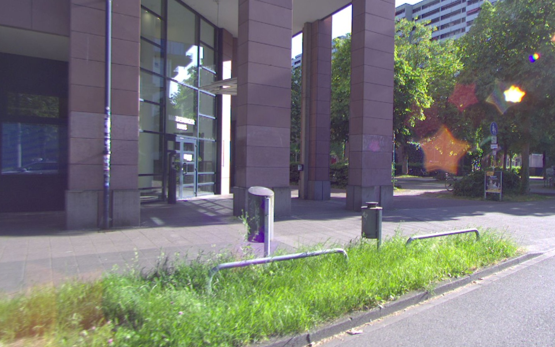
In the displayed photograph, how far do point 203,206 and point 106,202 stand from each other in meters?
3.93

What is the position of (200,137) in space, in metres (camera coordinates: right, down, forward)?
(-2.89, -1.34, 16.14)

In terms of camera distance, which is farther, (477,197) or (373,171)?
(477,197)

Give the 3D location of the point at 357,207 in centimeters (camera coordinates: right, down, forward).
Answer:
(242, 99, 1226)

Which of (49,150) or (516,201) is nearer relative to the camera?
(49,150)

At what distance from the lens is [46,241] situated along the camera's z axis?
287 inches

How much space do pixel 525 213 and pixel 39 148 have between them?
14151 mm

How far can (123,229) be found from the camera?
27.9 feet

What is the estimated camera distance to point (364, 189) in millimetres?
12061

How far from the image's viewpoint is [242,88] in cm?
1056

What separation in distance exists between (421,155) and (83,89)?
185 ft

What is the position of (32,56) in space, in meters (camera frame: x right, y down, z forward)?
(-5.97, -2.76, 10.75)

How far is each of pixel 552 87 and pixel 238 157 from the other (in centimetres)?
1425

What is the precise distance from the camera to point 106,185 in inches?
339

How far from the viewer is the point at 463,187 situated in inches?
733

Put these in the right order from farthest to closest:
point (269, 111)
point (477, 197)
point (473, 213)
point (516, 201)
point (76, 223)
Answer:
point (477, 197)
point (516, 201)
point (473, 213)
point (269, 111)
point (76, 223)

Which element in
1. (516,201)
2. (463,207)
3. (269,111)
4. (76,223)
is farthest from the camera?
(516,201)

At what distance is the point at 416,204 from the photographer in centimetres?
1394

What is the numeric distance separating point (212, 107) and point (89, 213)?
381 inches

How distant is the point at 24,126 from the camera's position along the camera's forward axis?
35.2 ft

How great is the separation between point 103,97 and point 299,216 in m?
5.14

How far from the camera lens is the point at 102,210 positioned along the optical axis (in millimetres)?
8740
